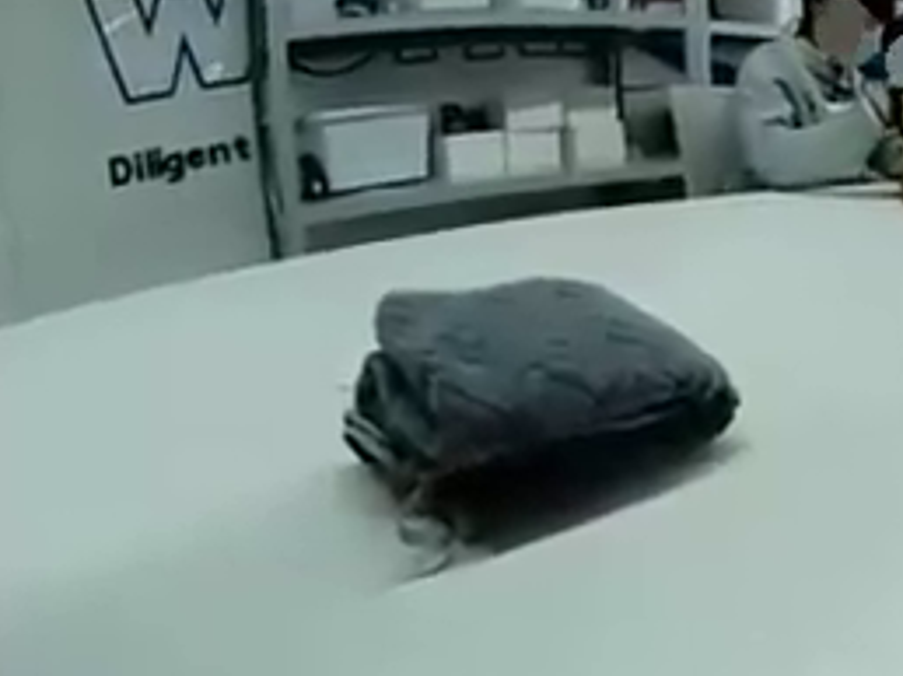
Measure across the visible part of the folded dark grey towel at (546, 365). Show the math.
Actual size ≈ 19.1 cm
Endpoints: (343, 422), (677, 330)
Size in pixels = √((677 - 343)² + (422 - 330)²) = 346 px
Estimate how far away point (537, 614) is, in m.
0.293
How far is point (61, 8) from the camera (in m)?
1.829
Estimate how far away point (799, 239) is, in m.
1.001
